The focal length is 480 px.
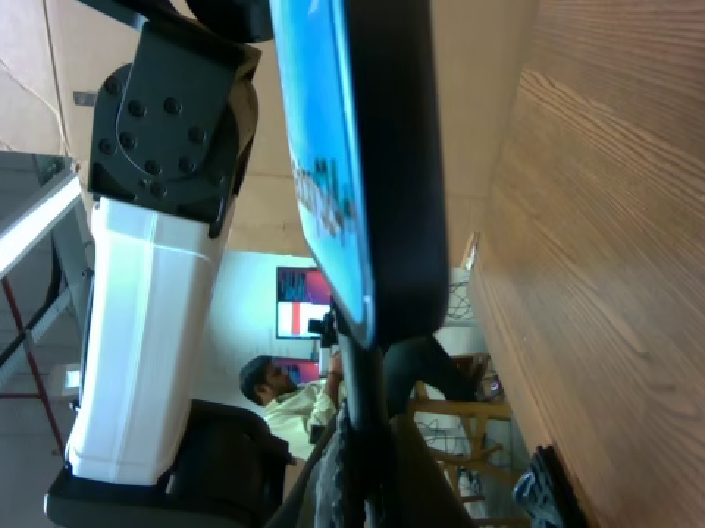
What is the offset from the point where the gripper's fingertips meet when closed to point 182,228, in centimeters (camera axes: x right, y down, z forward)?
(-8.8, -5.2, 14.0)

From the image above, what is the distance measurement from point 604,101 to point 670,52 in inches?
3.65

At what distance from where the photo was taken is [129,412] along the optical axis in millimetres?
278

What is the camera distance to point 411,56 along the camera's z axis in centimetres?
4.0

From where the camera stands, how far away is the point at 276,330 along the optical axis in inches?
114.43

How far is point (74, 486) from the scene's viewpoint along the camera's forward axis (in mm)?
289

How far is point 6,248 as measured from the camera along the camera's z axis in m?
2.42

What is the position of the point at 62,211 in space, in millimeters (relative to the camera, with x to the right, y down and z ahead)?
(-1651, -299, 2832)

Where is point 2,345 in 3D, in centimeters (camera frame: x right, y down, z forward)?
(-232.4, 54.2, 332.7)

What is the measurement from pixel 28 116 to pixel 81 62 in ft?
0.36

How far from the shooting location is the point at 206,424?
35.0 centimetres

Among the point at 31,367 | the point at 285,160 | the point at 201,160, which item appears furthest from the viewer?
the point at 31,367

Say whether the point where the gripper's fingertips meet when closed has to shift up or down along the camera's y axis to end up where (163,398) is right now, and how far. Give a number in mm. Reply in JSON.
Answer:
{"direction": "down", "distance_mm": 42}

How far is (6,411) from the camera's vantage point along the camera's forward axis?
3.42 metres

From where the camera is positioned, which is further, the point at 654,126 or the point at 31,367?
the point at 31,367

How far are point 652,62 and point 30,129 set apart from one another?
777mm

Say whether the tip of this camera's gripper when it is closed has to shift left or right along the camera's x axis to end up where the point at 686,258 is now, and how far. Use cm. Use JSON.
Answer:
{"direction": "right", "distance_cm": 25.8}

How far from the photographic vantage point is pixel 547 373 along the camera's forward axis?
56.4 centimetres

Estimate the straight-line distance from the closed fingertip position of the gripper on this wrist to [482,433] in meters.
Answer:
2.47

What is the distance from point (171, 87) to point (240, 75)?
31mm

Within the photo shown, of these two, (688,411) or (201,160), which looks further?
(688,411)

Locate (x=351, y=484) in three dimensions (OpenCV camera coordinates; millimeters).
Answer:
(0, 30, 66)

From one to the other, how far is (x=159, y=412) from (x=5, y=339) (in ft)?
12.45

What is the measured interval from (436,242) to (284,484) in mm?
346

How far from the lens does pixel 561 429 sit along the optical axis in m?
0.52

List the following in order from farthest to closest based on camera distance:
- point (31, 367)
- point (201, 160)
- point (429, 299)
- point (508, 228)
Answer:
point (31, 367) > point (508, 228) > point (201, 160) > point (429, 299)
